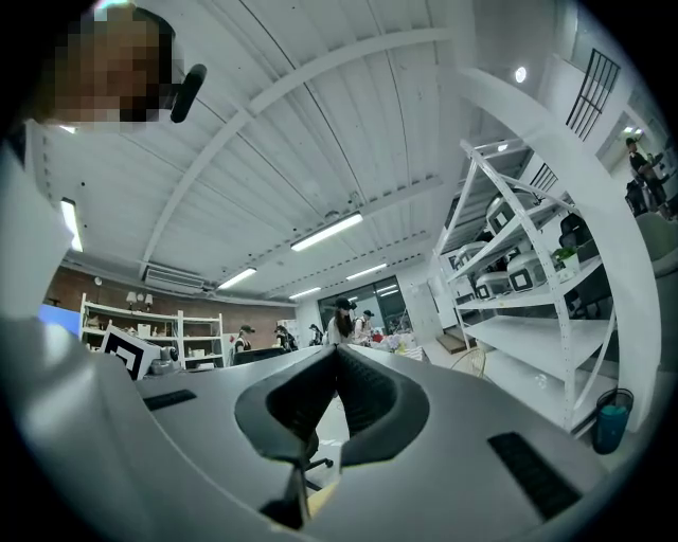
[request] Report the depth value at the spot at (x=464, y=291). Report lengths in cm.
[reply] I'd estimate 449.9 cm.
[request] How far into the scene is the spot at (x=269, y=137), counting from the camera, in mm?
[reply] Somewhere near 1239 mm.
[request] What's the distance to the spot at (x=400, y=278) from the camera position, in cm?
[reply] Somewhere near 498.9 cm.
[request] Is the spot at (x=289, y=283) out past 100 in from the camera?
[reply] yes
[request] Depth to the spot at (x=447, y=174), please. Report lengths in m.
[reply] About 1.852 m from the camera.
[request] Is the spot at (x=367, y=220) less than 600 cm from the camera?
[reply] yes
